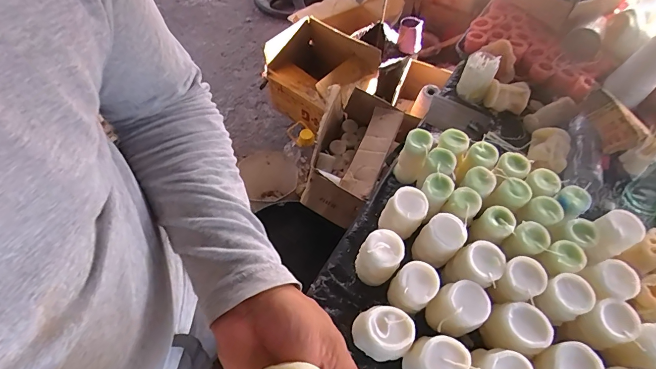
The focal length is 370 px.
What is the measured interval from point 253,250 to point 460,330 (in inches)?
15.01

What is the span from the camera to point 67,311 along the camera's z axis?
221 mm

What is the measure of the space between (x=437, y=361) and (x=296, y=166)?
90.2 centimetres

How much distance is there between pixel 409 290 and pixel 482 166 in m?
0.254

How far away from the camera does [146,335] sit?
0.279m

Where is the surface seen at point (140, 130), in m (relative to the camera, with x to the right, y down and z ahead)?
(-0.173, -0.050, 0.345)

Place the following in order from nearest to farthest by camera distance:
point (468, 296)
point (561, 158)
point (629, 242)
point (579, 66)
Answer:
1. point (468, 296)
2. point (629, 242)
3. point (561, 158)
4. point (579, 66)

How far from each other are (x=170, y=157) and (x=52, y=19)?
0.543ft

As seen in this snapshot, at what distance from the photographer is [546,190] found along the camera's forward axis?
643 mm

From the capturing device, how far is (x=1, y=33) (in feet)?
0.525

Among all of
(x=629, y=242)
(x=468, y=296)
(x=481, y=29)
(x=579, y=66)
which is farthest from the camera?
(x=481, y=29)

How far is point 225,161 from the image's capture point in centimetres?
35.1

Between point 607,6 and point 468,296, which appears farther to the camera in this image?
point 607,6

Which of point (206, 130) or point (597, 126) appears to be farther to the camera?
point (597, 126)

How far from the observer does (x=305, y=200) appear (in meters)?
1.024

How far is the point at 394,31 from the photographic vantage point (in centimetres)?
147.2

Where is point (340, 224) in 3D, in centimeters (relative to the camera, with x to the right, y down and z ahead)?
(3.4, 10.8, 100.2)

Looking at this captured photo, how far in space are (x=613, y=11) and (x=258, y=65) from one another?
4.453 ft

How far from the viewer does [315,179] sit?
1019mm

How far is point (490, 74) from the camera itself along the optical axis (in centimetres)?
82.0

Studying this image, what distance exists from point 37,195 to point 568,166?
824 millimetres

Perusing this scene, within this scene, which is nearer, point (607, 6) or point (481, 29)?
point (481, 29)

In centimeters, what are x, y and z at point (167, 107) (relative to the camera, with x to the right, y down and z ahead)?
(-14.8, -7.1, 34.5)
